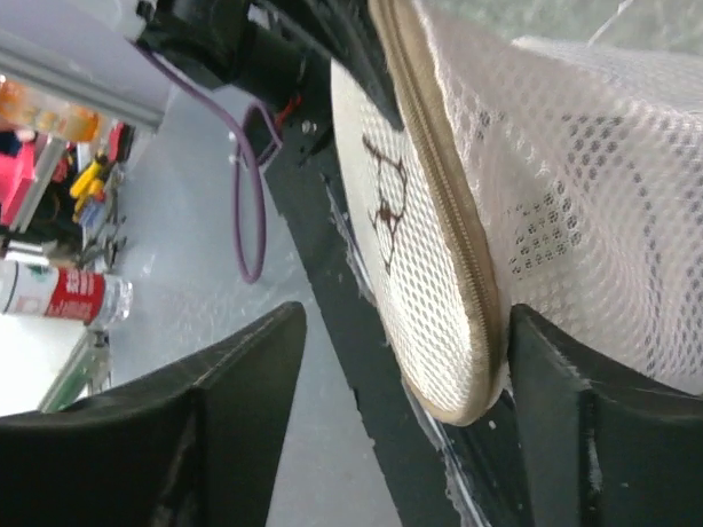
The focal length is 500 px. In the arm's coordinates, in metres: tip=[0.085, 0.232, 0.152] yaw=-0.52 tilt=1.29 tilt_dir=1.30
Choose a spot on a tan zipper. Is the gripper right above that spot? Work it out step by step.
Tan zipper: pixel (389, 6)
Where the gripper would land: (442, 320)
Gap right in the image ~ 0.024 m (as if seen from straight overhead; perspective puts the point's pixel left of the landing spot)
Gap up in the image ~ 0.076 m
Image right, in the arm's axes = (cos(yaw), sin(yaw)) = (cos(-0.52), sin(-0.52)) = (0.868, -0.497)
Image up, in the arm's axes = (-sin(yaw), cos(yaw)) = (0.497, 0.868)
Move = gap right * image right + gap up * image up = 0.024 * (0.868, -0.497) + 0.076 * (0.497, 0.868) = (0.059, 0.054) m
New position = tip + move = (0.085, 0.232) + (0.059, 0.054) = (0.144, 0.286) m
Length of the move = sqrt(0.059**2 + 0.054**2) = 0.080 m
Lined up (within 0.02 m)? 0.080 >= 0.02, so no
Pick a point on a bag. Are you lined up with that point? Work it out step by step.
Bag: pixel (585, 188)
Where the gripper would land: (442, 320)
Gap right in the image ~ 0.051 m
Gap up in the image ~ 0.033 m
Image right, in the arm's axes = (cos(yaw), sin(yaw)) = (cos(-0.52), sin(-0.52)) = (0.868, -0.497)
Image up, in the arm's axes = (-sin(yaw), cos(yaw)) = (0.497, 0.868)
Move = gap right * image right + gap up * image up = 0.051 * (0.868, -0.497) + 0.033 * (0.497, 0.868) = (0.061, 0.003) m
New position = tip + move = (0.085, 0.232) + (0.061, 0.003) = (0.146, 0.235) m
Length of the move = sqrt(0.061**2 + 0.003**2) = 0.061 m
Lined up (within 0.02 m)? 0.061 >= 0.02, so no
